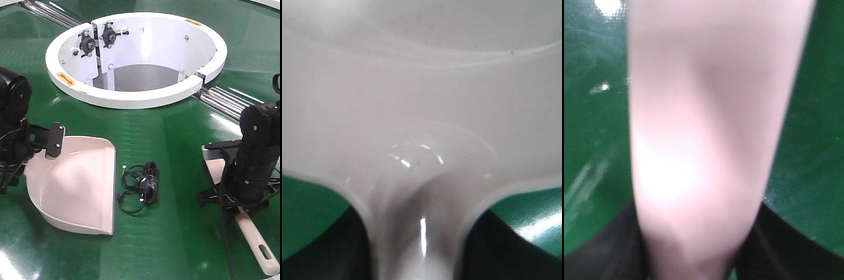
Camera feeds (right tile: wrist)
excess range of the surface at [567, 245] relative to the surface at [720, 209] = 85 millimeters
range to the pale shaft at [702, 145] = 78 millimeters
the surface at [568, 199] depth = 157 millimeters
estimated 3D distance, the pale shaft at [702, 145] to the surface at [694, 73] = 20 millimeters
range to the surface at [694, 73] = 70 millimeters
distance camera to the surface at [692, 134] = 77 millimeters
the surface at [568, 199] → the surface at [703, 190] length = 107 millimeters
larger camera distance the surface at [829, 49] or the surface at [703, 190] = the surface at [829, 49]
